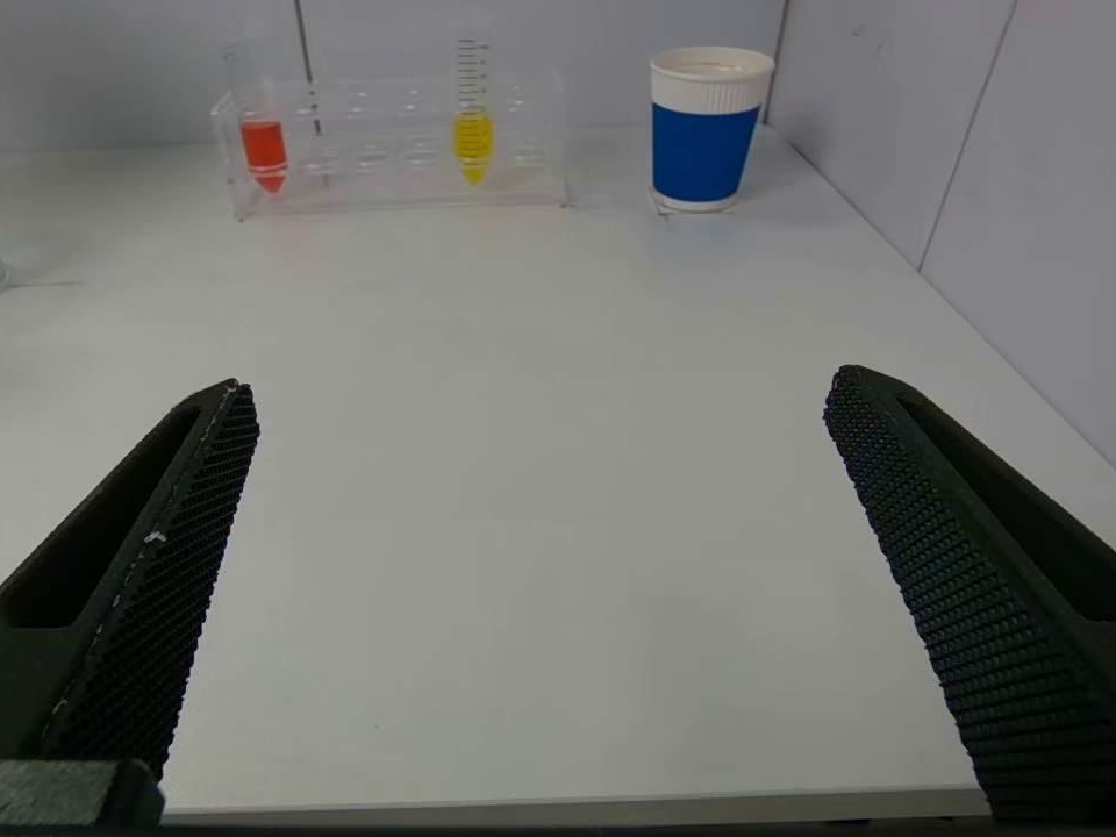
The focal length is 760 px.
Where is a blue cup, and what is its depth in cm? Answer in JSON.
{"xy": [713, 79], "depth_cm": 45.3}
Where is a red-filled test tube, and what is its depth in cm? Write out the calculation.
Pixel: (263, 137)
Opposite edges: (259, 119), (274, 193)
Apparent size = sqrt((274 - 259)^2 + (193 - 119)^2) = 76 px
Real size: about 4.9 cm
Depth = focal length * real size / apparent size = 760 * 4.9 / 76 = 49.0 cm
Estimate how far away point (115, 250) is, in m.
0.504
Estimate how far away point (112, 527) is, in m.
0.093
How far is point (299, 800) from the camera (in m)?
0.211
